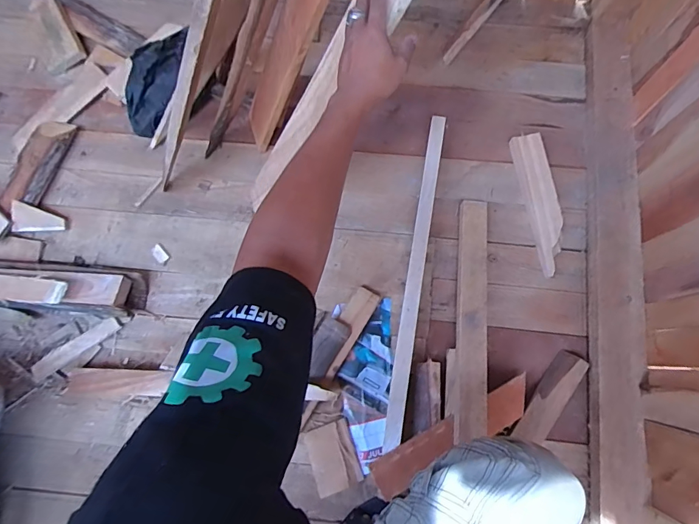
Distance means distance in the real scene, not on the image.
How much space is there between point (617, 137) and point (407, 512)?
829 millimetres

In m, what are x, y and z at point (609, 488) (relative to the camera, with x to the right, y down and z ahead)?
(0.443, 0.385, 0.679)

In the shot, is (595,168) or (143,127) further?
(143,127)

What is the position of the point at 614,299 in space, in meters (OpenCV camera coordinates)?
(0.493, 0.070, 0.742)

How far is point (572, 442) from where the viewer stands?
0.75 meters

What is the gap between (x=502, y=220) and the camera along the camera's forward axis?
87.0cm

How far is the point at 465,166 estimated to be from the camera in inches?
35.92

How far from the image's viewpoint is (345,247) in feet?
2.93

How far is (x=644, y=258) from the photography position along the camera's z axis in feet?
2.48

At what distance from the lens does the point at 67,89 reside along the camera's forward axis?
3.352 feet

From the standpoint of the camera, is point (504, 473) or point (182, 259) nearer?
point (504, 473)

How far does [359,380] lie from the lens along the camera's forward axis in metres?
0.82

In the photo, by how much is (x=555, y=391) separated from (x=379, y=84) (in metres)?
0.62

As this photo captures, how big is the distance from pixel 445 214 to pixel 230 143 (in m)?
0.50

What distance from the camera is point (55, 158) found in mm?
991

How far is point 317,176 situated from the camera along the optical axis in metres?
0.43

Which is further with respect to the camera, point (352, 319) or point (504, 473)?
point (352, 319)

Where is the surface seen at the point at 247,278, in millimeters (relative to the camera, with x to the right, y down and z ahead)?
(-84, 14, 365)

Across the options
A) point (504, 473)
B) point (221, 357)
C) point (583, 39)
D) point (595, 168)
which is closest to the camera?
point (221, 357)

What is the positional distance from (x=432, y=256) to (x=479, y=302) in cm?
14.2

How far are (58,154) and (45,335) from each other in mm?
390

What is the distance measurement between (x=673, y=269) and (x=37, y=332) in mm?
1210

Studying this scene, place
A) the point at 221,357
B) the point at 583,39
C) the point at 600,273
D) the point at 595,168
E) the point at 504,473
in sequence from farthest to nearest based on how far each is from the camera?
1. the point at 583,39
2. the point at 595,168
3. the point at 600,273
4. the point at 504,473
5. the point at 221,357
